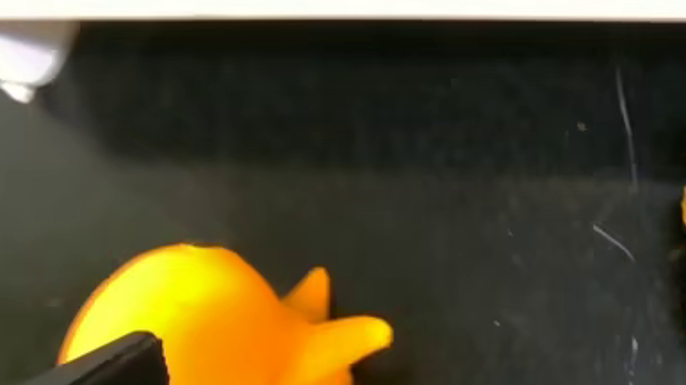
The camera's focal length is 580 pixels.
Operator: Say which is more distant from the camera: the orange fish-like toy near (x=228, y=360) or the point at (x=138, y=207).
Robot: Between the orange fish-like toy near (x=228, y=360) and the point at (x=138, y=207), the greater distance from the camera belongs to the point at (x=138, y=207).
Operator: From the camera's point of view, is the point at (x=303, y=223) more than 200 millimeters away? Answer yes or no.
Robot: Yes.
Operator: Does the point at (x=319, y=294) appear deeper in the image than the point at (x=20, y=195)? Answer yes or no.
Robot: No.
